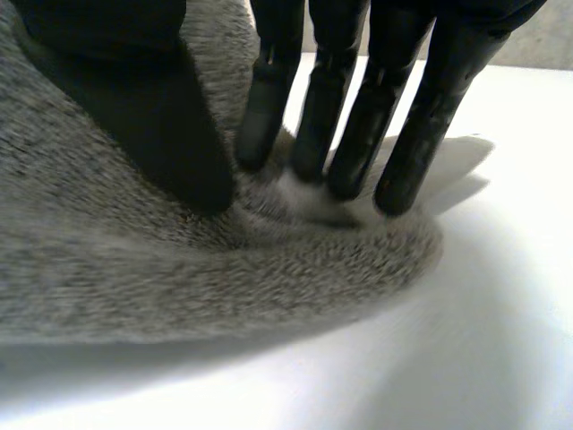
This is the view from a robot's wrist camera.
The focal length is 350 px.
the spot at (107, 406) distance from viewpoint: 9.9 centimeters.
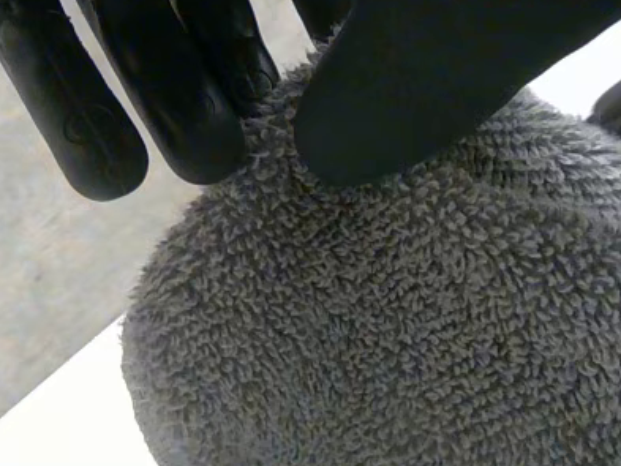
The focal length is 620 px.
the spot at (86, 251) distance from viewpoint: 72.3 centimeters.
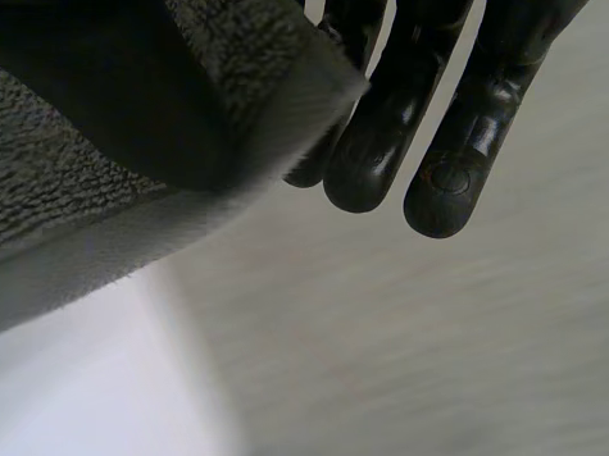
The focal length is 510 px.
the spot at (460, 345) distance from viewpoint: 56.2 centimeters.
